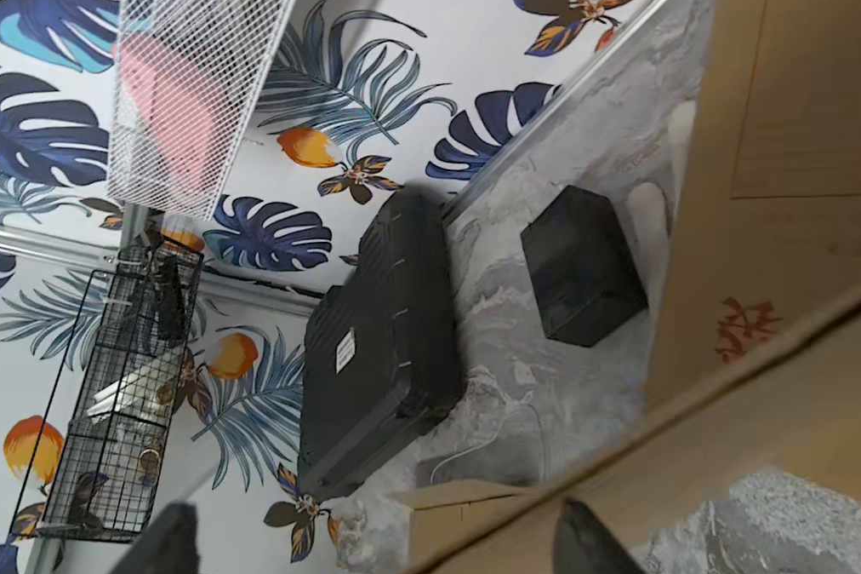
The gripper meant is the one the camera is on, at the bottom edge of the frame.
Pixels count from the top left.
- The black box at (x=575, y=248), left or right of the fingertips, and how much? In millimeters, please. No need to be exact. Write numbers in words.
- one hundred fifty-four millimetres right
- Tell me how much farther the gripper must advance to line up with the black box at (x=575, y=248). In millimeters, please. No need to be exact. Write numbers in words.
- three hundred thirty-four millimetres
